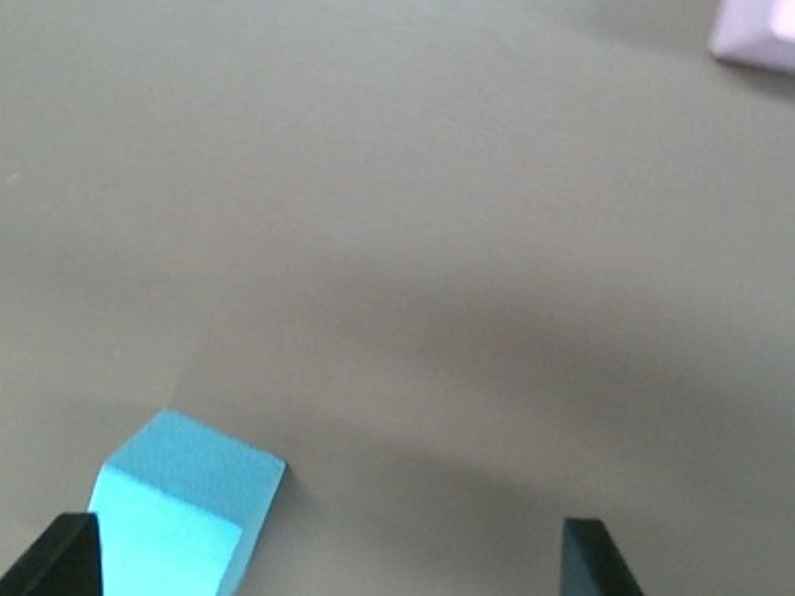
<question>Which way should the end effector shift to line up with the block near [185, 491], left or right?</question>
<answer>left</answer>
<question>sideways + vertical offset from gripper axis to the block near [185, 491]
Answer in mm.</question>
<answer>left 65 / down 46</answer>
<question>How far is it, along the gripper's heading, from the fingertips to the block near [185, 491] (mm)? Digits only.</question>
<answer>127</answer>
